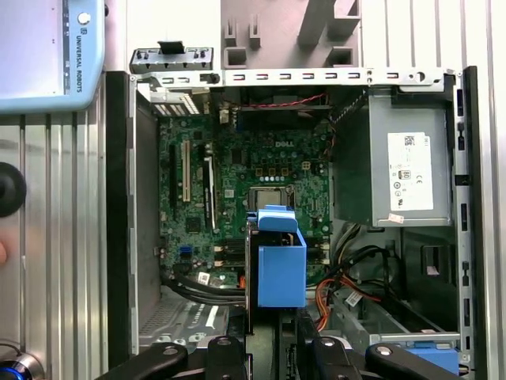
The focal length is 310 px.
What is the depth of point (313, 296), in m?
0.45
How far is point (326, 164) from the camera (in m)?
0.45
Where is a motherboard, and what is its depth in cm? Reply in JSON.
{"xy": [255, 178], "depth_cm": 45.1}
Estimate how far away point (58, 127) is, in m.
0.47
